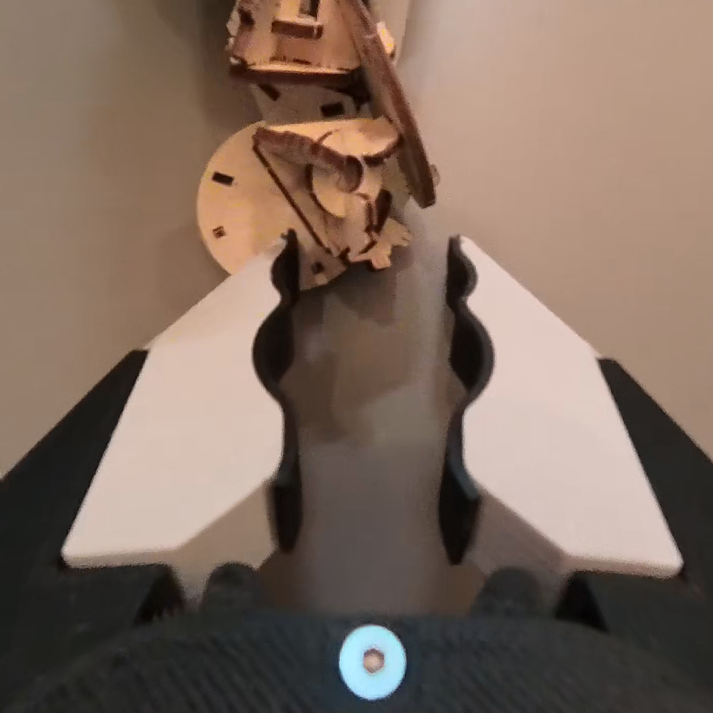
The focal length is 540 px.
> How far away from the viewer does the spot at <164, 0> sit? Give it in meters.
Approximately 0.159 m.
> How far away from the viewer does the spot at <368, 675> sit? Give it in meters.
Approximately 0.057 m.
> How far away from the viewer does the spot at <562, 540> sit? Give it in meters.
Approximately 0.067 m.
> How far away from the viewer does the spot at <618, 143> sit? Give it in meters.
Approximately 0.154 m.
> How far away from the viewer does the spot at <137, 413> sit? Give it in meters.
Approximately 0.084 m.
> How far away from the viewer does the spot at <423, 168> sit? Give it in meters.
Approximately 0.107 m.
